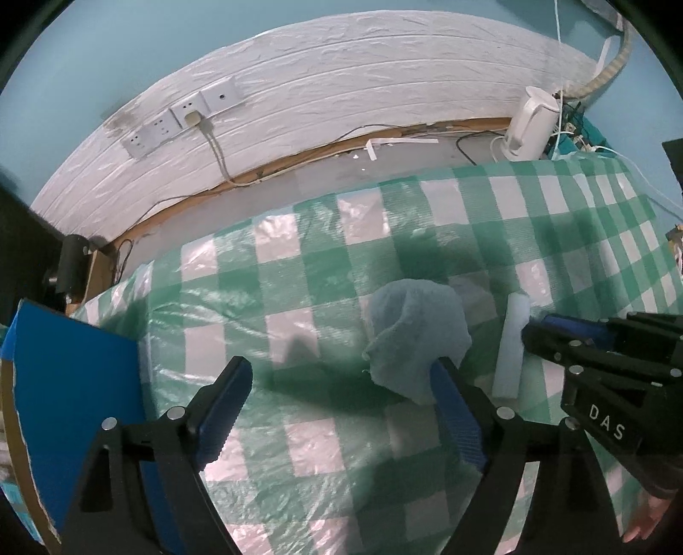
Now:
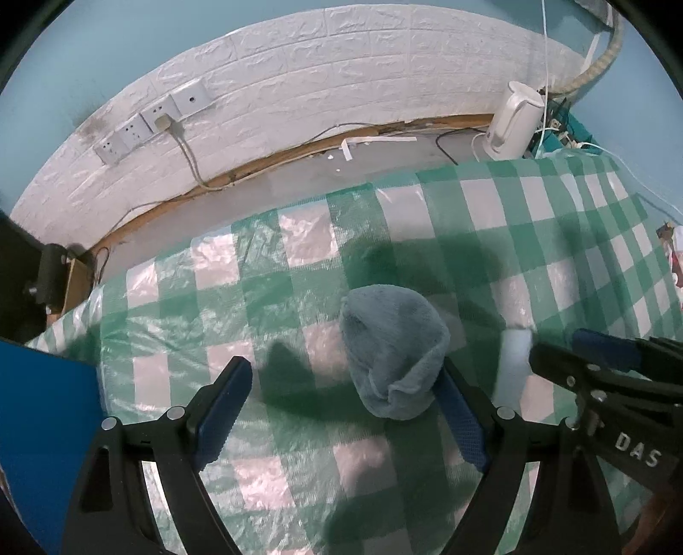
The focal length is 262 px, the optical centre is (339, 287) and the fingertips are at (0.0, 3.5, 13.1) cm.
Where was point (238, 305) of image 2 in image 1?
[298, 277]
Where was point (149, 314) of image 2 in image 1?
[206, 286]
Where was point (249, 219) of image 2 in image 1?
[309, 201]
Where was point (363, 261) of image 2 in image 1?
[411, 241]
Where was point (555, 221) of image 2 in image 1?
[570, 215]
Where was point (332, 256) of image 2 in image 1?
[385, 236]
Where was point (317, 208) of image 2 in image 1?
[371, 195]
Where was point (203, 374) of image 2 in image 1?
[262, 341]
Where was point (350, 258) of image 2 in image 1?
[400, 238]
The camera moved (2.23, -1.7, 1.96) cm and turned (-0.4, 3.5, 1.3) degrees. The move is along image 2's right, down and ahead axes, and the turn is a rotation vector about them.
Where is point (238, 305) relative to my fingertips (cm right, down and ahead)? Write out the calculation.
Match in image 1: (298, 277)
Lens distortion: too large to triangulate
Depth ≈ 14.1 cm
Right of the camera ≈ -5.8 cm
Down from the camera ≈ 1.0 cm
From the fingertips = (right, down, depth) - fingertips = (-5.8, 1.0, 14.1) - (0.0, 3.5, 13.1) = (-5.8, -2.5, 1.0) cm
Between the fingers? no
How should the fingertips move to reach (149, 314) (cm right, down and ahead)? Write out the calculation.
Match in image 1: (206, 286)
Lens distortion: too large to triangulate
Depth ≈ 13.5 cm
Right of the camera ≈ -12.2 cm
Down from the camera ≈ 1.7 cm
From the fingertips = (right, down, depth) - fingertips = (-12.2, 1.7, 13.5) - (0.0, 3.5, 13.1) = (-12.2, -1.8, 0.4) cm
Between the fingers? no
